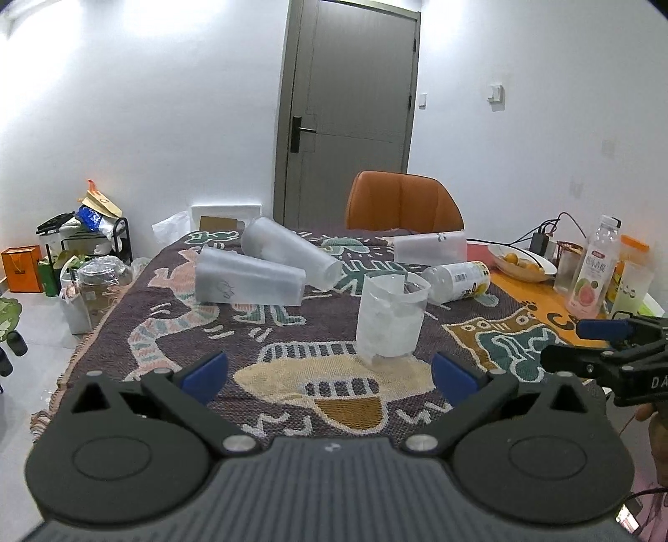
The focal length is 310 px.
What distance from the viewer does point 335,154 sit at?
1.838 metres

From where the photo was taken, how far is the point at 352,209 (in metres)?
0.983

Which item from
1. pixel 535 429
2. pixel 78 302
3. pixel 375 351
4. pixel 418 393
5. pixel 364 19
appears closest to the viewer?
pixel 535 429

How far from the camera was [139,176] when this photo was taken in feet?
5.245

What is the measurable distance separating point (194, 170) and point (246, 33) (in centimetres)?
92.8

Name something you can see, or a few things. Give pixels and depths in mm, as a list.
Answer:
- blanket (292, 375): 312 mm
- tipped cup (249, 279): 408 mm

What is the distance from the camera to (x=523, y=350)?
372 millimetres

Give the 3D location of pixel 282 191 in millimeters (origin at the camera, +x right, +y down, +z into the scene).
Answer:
(-303, -542, 1865)

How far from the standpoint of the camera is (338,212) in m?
2.000

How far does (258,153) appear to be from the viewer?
68.41 inches

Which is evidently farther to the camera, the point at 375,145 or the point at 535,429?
the point at 375,145

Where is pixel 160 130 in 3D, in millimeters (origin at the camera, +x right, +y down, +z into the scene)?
(-1031, -897, 1520)

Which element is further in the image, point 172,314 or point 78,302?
point 78,302

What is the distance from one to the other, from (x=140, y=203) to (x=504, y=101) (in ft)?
6.842

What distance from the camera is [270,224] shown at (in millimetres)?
539

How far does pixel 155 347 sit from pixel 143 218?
5.831 ft

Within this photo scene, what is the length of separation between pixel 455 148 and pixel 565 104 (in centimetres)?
73.8

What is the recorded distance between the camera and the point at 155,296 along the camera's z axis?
16.38 inches
